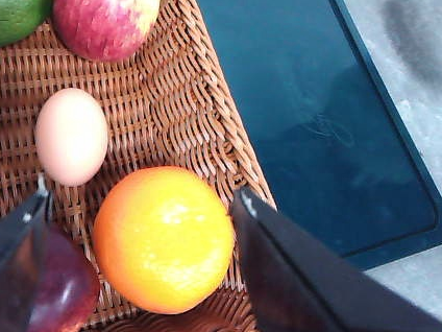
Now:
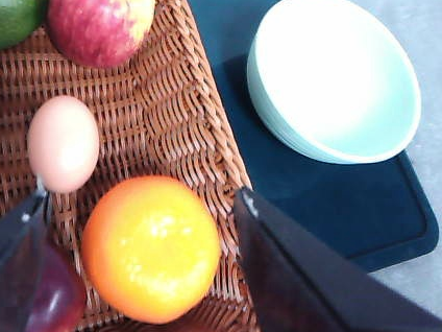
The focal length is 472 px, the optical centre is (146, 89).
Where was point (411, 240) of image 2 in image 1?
[423, 232]
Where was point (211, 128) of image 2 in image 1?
[220, 119]
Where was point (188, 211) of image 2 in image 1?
[200, 200]
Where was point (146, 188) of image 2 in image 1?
[156, 179]
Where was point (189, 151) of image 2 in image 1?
[198, 143]
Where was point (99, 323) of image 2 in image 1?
[112, 317]
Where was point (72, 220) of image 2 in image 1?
[81, 214]
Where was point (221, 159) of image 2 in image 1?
[231, 148]
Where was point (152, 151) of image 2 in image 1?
[161, 145]
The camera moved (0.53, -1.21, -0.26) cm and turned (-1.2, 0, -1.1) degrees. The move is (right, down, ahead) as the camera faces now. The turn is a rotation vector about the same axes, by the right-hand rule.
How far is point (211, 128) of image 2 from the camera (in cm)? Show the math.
Match in image 1: (220, 119)
Lens distortion: small
Without the rotation = (220, 119) rotated by (1.2, 0, 1.1) degrees = (219, 110)
Shift in y = 110 - 128 = -18 px
Pixels from centre = 110 - 89 = 21 px
Depth = (focal length * move down - pixels from centre * move ahead) / shift = (472 * (-1.21) - 21 * (-0.26)) / (-18) = (-571.12 - (-5.46)) / (-18) = -565.66 / (-18) = 31.4 cm
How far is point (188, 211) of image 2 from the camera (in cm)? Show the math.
Match in image 1: (200, 200)
Lens distortion: small
Without the rotation = (200, 200) rotated by (1.2, 0, 1.1) degrees = (198, 191)
Shift in y = 191 - 211 = -20 px
Pixels from centre = 191 - 89 = 102 px
Depth = (focal length * move down - pixels from centre * move ahead) / shift = (472 * (-1.21) - 102 * (-0.26)) / (-20) = (-571.12 - (-26.52)) / (-20) = -544.6 / (-20) = 27.2 cm
